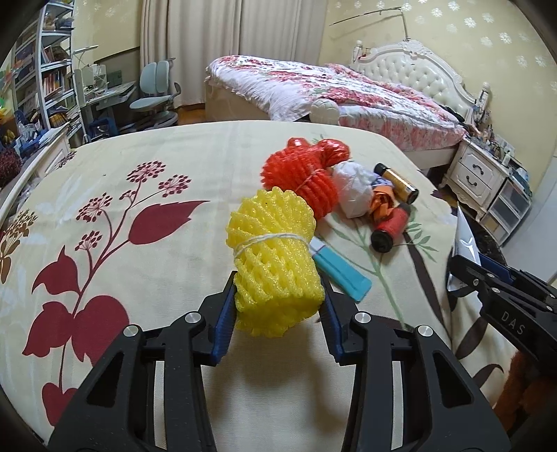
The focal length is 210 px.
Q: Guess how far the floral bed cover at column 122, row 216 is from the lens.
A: approximately 0.180 m
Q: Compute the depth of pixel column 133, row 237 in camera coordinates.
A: approximately 0.164 m
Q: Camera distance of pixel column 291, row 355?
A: approximately 0.114 m
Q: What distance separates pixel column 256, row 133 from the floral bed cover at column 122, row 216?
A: approximately 0.245 m
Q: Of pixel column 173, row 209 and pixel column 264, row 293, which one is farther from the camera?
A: pixel column 173, row 209
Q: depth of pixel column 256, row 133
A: approximately 0.335 m
